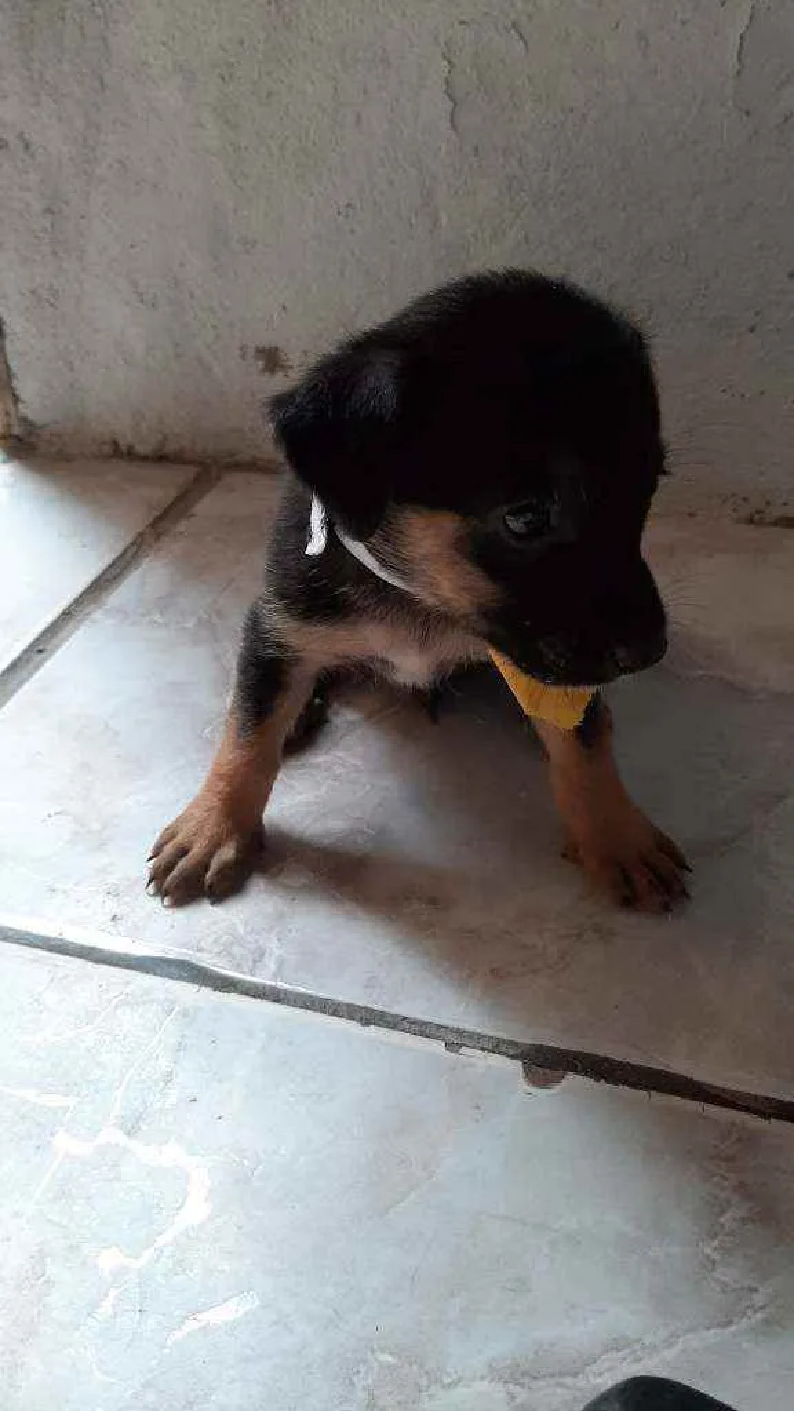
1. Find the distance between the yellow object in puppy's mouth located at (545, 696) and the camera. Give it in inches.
15.6
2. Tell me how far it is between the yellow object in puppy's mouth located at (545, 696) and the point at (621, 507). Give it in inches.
2.3
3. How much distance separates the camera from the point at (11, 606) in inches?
20.6
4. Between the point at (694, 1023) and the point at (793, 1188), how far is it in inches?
1.8
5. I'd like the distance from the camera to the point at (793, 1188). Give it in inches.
13.6
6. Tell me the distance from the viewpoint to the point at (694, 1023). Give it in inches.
14.9
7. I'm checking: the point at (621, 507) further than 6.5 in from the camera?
Yes
